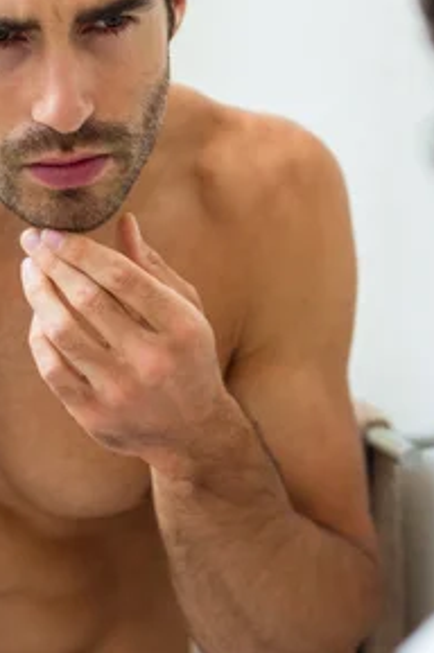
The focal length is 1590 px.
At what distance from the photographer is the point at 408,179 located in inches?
40.0

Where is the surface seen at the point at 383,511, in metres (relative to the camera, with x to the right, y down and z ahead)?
(0.11, 0.12, 1.05)

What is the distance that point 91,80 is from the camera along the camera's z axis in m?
0.96

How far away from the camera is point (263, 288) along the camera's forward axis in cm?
101

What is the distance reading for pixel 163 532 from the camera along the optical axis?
1024mm

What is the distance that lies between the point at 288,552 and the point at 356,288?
0.59 feet

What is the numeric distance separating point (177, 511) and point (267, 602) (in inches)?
3.6

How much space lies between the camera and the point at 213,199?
3.27 ft

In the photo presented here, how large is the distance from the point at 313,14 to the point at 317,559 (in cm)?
35

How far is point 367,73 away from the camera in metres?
1.00

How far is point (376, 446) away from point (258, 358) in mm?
99

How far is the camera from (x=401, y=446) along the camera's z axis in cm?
103

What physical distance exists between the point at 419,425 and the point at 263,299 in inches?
5.3

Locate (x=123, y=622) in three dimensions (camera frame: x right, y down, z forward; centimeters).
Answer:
(-6, 19, 104)

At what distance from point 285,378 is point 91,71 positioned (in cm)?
23

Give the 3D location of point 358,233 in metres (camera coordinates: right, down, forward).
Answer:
(0.09, -0.06, 1.01)

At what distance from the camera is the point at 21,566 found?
1.01m

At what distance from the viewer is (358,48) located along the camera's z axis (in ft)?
3.25
